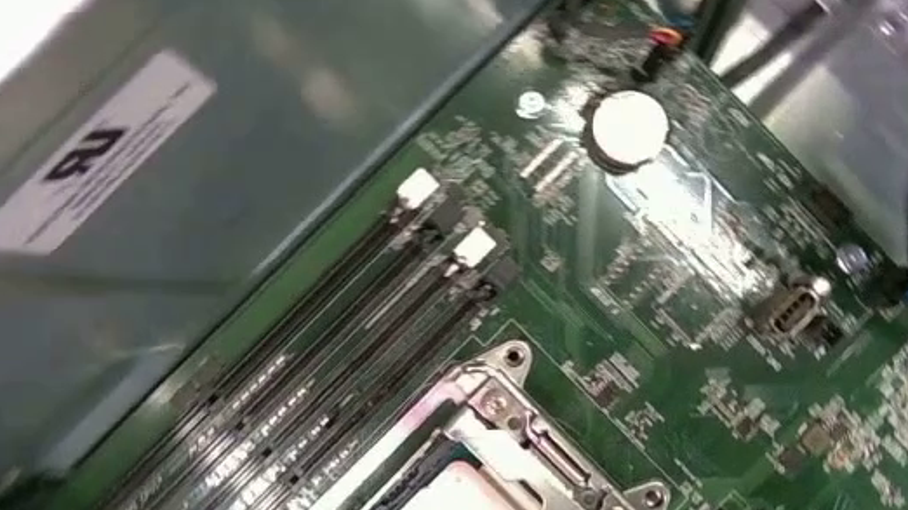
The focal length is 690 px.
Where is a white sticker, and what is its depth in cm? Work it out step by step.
Position in the image: (164, 94)
Edges: (3, 252), (190, 67)
Apparent size = √((190 - 3)² + (252 - 67)²) = 263 px
Actual size ≈ 3.1 cm
Depth = focal length · actual size / apparent size = 690 · 3.1 / 263 = 8.1 cm
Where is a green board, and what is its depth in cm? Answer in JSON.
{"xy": [847, 434], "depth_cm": 19.6}
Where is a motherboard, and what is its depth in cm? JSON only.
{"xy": [590, 317], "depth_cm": 19.4}
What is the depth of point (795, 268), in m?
0.196
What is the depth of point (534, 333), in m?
0.193
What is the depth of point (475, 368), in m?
0.188
